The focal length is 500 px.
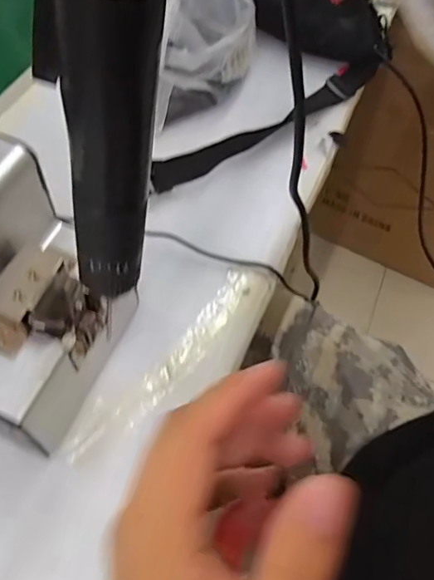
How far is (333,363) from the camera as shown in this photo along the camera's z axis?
0.544m

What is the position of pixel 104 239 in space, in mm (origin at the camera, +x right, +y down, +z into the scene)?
(-53, -24, 233)

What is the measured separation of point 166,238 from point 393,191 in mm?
893

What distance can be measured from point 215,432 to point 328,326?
0.411 m

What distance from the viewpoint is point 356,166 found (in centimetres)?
112.7

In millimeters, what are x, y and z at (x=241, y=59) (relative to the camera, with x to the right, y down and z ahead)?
(24, -229, 487)

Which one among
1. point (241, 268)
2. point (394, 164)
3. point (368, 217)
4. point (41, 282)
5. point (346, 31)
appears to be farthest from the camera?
point (368, 217)

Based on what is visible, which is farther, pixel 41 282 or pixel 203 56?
pixel 203 56

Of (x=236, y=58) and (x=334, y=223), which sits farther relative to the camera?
(x=334, y=223)

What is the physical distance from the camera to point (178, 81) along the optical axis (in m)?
0.465

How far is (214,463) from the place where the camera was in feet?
0.583

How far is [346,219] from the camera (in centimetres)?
127.1

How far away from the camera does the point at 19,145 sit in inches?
10.69

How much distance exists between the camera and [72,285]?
28.9 centimetres

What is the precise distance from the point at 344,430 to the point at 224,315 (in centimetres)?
21.4

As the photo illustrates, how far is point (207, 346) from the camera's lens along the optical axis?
371 millimetres

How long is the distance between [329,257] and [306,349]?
844 mm

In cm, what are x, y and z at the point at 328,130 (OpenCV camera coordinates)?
(11.0, -15.9, 49.7)

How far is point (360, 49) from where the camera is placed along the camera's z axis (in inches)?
21.30

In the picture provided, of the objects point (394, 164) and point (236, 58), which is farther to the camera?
point (394, 164)

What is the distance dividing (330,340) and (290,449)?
35.2 centimetres

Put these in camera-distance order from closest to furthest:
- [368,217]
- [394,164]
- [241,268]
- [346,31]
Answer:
[241,268] → [346,31] → [394,164] → [368,217]

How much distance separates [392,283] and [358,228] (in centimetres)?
19.5
